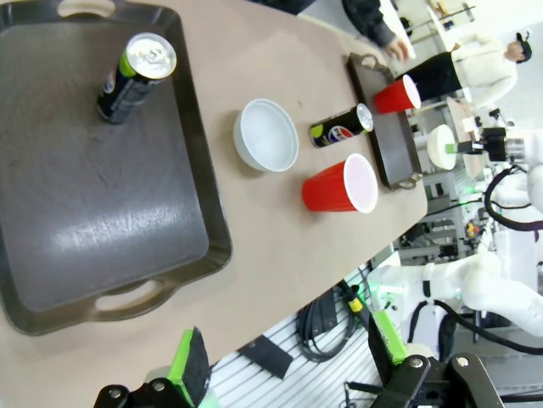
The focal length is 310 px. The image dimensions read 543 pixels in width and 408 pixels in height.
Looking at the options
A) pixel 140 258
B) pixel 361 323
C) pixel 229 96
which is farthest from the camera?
pixel 361 323

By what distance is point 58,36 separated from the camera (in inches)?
10.84

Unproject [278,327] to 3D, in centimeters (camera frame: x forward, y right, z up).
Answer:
(65.4, 3.1, -26.1)

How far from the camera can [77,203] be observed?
11.59 inches

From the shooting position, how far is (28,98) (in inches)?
9.97

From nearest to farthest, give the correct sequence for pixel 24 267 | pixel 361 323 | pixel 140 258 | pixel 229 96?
pixel 24 267 < pixel 140 258 < pixel 229 96 < pixel 361 323

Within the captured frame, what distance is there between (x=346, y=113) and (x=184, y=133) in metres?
0.289

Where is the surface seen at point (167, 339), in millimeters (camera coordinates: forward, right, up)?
(356, -124, -164)

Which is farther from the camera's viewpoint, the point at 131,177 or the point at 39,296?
the point at 131,177

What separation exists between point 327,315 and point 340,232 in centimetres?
23.2

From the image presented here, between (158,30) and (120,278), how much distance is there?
0.354 meters

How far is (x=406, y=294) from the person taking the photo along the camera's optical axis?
866 millimetres

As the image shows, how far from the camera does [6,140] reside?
23.4cm

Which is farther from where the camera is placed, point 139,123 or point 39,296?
point 139,123

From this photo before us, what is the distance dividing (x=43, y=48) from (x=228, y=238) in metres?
0.348

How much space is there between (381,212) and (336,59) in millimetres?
431

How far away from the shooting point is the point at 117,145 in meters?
0.340

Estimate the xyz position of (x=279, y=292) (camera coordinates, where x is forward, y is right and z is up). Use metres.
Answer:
(0.511, 0.025, -0.139)

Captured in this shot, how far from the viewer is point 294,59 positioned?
0.623 metres

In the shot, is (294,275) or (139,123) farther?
(294,275)

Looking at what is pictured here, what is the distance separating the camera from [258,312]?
0.471 m

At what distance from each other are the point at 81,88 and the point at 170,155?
150 millimetres

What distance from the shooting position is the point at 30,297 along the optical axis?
0.783ft
